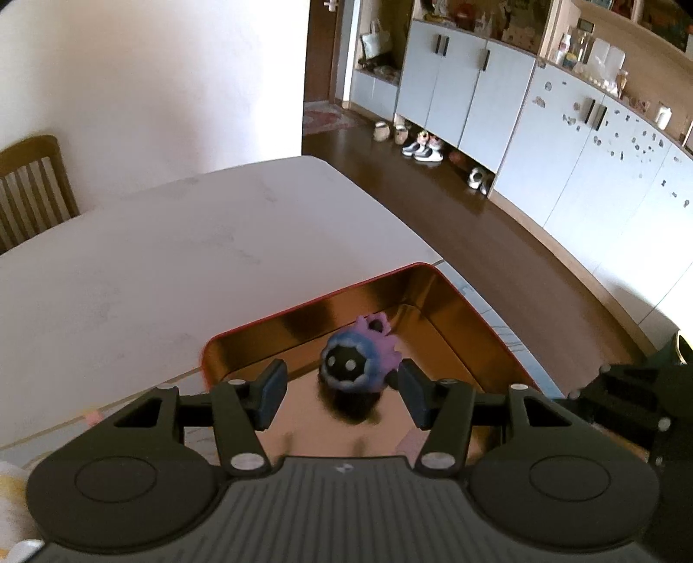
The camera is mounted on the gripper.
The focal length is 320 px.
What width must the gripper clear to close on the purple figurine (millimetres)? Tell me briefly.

The purple figurine: about 49 millimetres.

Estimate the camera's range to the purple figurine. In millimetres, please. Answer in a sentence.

It's about 196 millimetres away.

